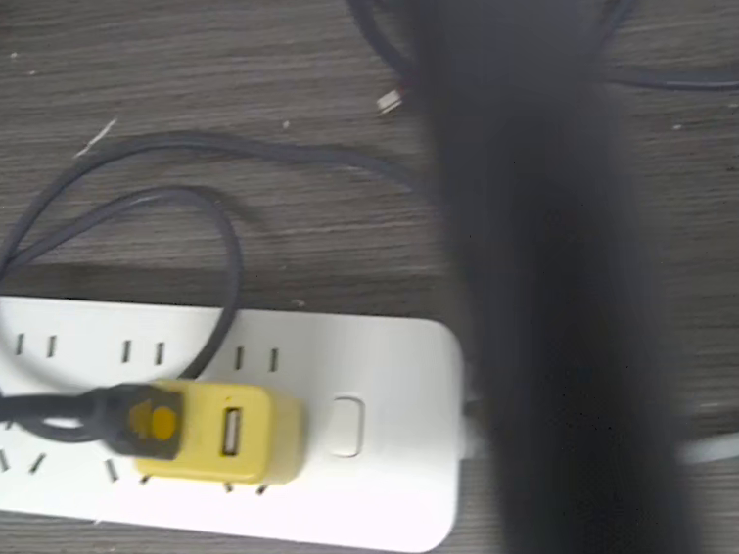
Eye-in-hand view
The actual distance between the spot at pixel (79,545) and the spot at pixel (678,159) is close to 26.4 cm.
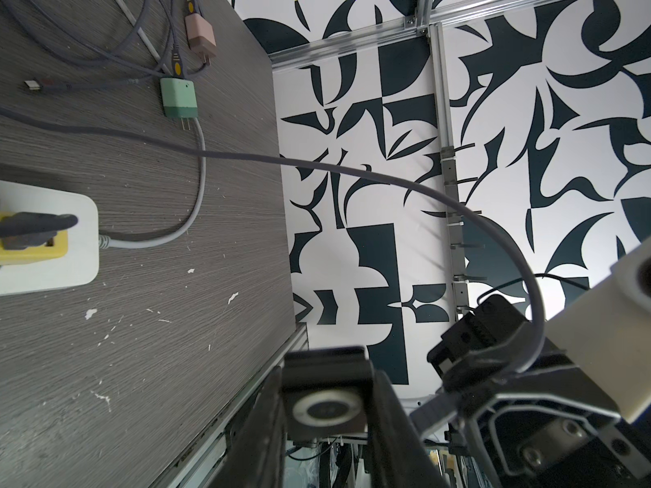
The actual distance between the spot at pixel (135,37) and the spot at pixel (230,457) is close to 44.0 cm.
